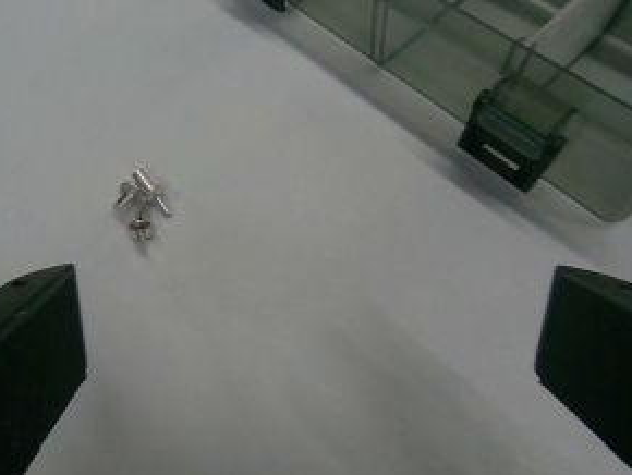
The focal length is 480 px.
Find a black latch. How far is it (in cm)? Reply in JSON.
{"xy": [506, 138], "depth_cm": 13.5}
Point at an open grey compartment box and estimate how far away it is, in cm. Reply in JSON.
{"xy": [554, 75], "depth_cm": 11.8}
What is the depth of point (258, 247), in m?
0.16
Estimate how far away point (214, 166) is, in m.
0.17
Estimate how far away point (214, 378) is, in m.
0.14
